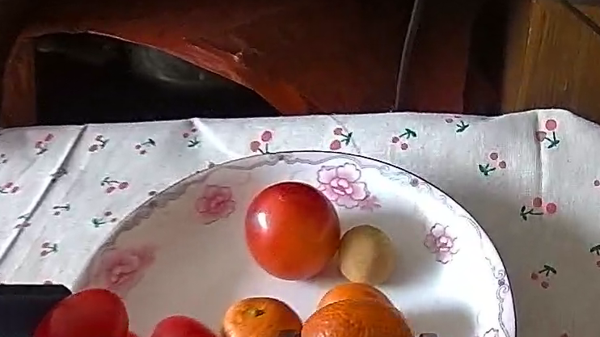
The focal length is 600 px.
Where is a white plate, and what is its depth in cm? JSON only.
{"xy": [177, 257], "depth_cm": 27.6}
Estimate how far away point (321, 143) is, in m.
0.330
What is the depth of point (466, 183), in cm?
30.3
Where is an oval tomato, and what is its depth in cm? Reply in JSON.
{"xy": [293, 227], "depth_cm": 25.2}
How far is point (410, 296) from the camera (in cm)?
26.1
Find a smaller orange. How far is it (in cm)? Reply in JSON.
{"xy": [253, 322], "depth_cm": 22.7}
